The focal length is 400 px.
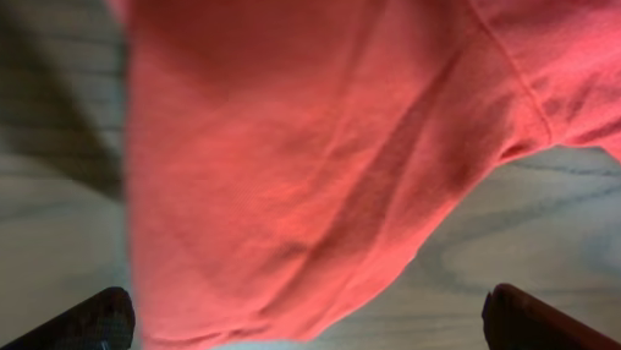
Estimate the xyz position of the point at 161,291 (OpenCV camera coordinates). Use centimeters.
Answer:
(-4.3, 3.4, 11.6)

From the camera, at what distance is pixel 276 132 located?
0.097 metres

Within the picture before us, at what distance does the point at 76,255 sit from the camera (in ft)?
0.384

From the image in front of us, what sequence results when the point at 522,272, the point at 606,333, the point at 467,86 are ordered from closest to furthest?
1. the point at 467,86
2. the point at 522,272
3. the point at 606,333

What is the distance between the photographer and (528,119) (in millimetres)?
116

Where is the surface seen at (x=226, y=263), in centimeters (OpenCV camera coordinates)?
(-2.4, 2.5, 11.4)

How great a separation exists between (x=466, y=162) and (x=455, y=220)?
0.044 m

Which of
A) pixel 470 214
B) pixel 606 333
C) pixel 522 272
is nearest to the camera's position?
pixel 470 214

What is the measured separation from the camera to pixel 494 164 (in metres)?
0.119

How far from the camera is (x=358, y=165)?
109 mm

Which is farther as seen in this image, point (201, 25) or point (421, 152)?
point (421, 152)

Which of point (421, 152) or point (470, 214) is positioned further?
point (470, 214)

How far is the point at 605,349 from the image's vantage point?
0.063m

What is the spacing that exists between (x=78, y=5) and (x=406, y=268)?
141 mm

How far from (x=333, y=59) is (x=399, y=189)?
0.141ft

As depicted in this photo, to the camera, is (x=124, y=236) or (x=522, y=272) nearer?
(x=124, y=236)

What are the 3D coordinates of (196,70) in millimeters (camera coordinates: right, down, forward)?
(-25, -23, 86)

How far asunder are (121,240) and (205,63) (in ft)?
0.209

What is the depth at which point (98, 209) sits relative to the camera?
0.359 ft

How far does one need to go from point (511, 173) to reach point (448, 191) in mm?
43

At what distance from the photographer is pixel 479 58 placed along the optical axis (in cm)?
10.5

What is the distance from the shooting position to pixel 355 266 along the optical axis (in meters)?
0.120

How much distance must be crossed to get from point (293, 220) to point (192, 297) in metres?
0.039
